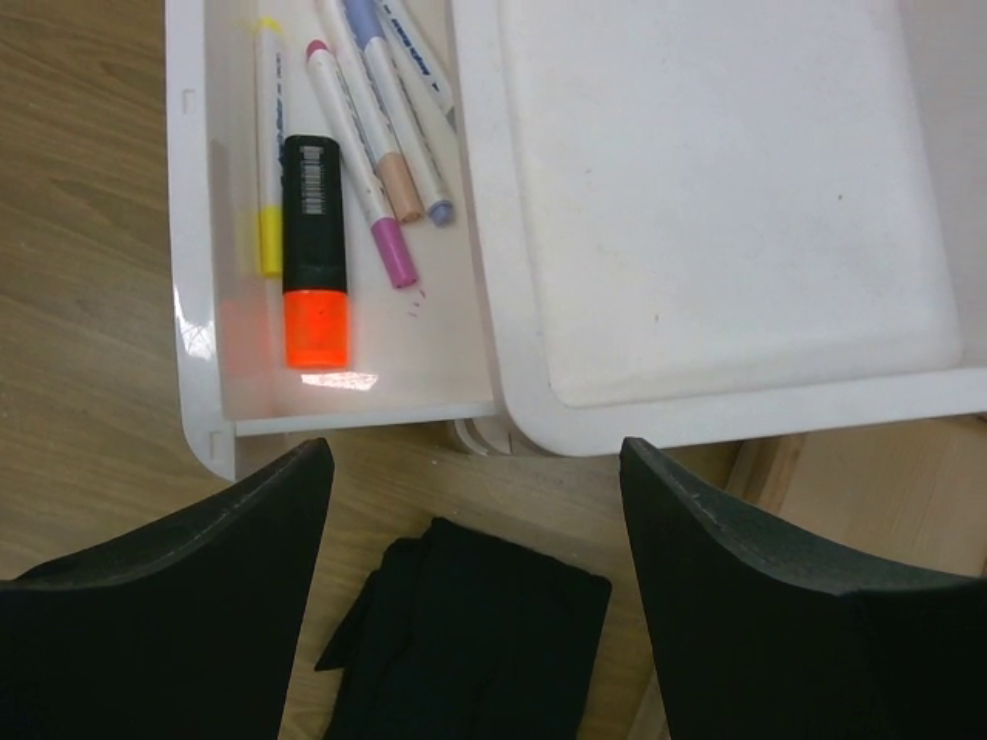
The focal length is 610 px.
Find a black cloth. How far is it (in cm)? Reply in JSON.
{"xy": [468, 639], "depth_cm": 36.5}
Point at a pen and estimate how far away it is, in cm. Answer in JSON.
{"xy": [324, 68], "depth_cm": 27.8}
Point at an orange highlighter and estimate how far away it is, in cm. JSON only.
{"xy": [316, 307], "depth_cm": 25.8}
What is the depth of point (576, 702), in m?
0.389
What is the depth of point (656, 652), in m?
0.119
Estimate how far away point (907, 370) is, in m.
0.222
